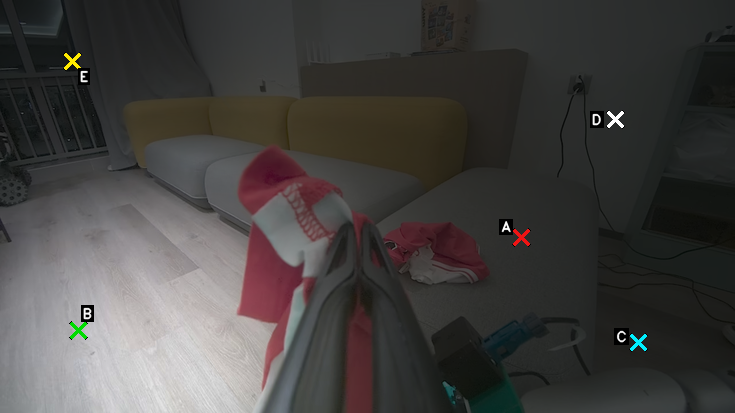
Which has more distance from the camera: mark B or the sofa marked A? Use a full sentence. Of the pair the sofa marked A and mark B, the one farther out is mark B.
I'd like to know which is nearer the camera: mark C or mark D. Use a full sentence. The nearer to the camera, of mark C and mark D, is mark C.
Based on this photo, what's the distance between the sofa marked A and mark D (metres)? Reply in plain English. Straight-line distance, the sofa marked A to mark D: 1.06 m.
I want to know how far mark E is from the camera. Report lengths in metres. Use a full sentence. As far as I can tell, mark E is 2.55 m from the camera.
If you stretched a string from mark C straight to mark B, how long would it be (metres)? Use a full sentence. The real-world distance between mark C and mark B is approximately 1.83 m.
